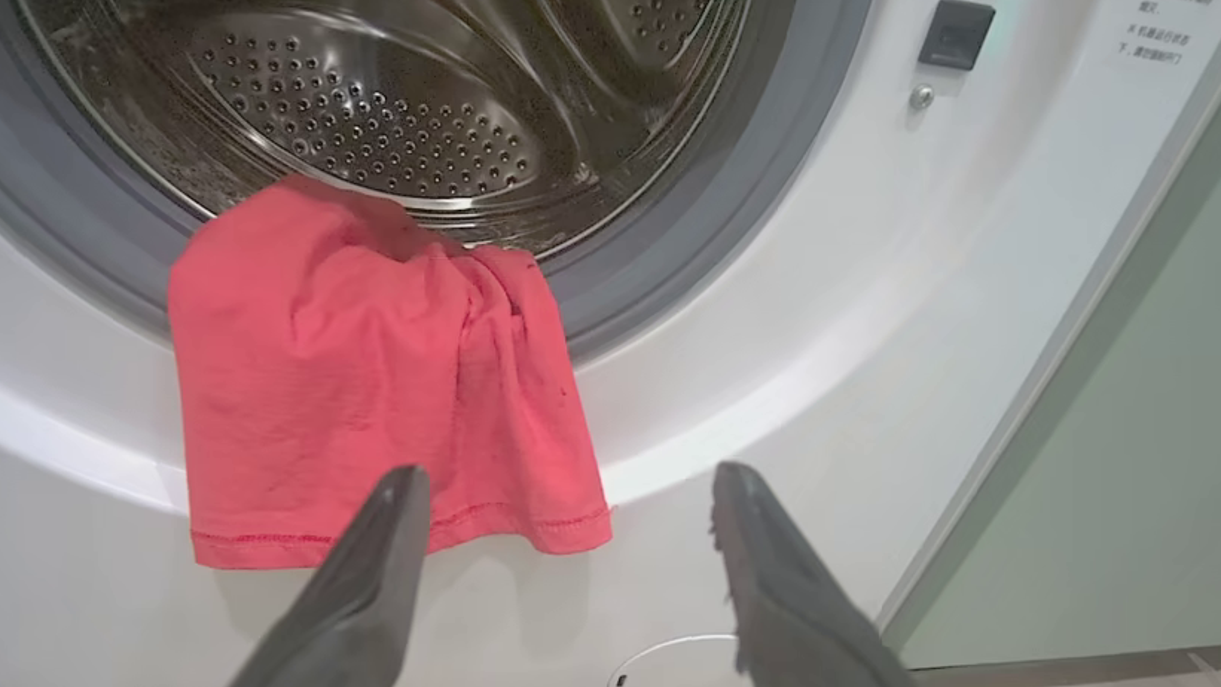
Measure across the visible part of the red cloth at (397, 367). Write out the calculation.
Physical size ≈ 15.7 cm
Edges: (178, 379), (569, 358)
Size in pixels = √((569 - 178)² + (379 - 358)²) = 392 px
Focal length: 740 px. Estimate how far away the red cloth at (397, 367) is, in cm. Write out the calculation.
Depth = focal length · physical size / size in pixels = 740 · 15.7 / 392 = 29.6 cm
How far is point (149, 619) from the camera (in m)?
0.382
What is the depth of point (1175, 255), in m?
0.318
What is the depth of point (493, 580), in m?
0.393
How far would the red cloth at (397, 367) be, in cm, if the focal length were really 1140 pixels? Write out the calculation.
Depth = focal length · physical size / size in pixels = 1140 · 15.7 / 392 = 45.7 cm
